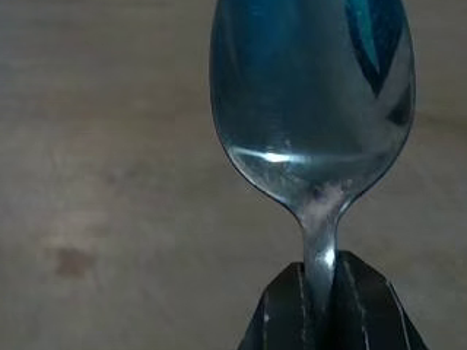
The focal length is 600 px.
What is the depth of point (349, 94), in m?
0.12
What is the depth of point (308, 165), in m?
0.12
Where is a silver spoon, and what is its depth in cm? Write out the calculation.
Position in the image: (313, 60)
Edge pixels: (212, 99), (413, 99)
Size in the image = 413 - 212 = 201 px
Actual size ≈ 4.2 cm
Depth = focal length · actual size / size in the image = 600 · 4.2 / 201 = 12.5 cm
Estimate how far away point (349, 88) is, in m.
0.12
